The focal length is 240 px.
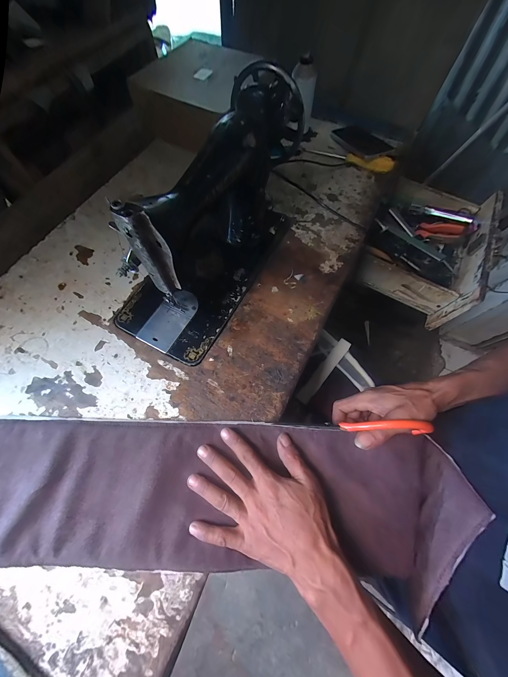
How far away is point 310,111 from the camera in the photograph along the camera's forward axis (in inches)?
23.46

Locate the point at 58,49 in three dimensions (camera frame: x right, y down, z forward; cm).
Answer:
(-38.5, -57.1, 47.0)

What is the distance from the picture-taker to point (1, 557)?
278 mm

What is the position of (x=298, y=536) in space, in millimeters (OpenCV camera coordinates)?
(48, 212, 255)

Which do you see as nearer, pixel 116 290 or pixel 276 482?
pixel 276 482

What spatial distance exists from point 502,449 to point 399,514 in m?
0.134

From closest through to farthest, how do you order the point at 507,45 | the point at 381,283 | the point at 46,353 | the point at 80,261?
the point at 46,353 → the point at 80,261 → the point at 381,283 → the point at 507,45

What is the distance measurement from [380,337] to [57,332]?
129.0cm

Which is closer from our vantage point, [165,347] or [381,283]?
[165,347]

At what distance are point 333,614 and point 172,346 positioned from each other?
1.208 ft

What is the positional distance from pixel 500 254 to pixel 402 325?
0.442 m

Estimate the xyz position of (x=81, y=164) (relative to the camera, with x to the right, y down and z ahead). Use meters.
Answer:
(-0.415, -0.417, 0.571)

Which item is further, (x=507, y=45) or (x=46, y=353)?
(x=507, y=45)

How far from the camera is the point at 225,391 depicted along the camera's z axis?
1.202ft

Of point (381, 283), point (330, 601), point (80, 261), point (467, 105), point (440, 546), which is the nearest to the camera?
point (330, 601)

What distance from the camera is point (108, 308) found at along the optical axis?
1.388 feet

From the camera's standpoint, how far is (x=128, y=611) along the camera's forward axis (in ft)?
0.873

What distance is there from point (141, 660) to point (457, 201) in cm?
110.1

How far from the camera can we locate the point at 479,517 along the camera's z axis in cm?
23.4

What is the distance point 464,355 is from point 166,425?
1456 mm

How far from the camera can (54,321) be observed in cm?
41.3

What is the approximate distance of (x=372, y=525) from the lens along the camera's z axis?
0.925 feet

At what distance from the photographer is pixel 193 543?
0.282 metres
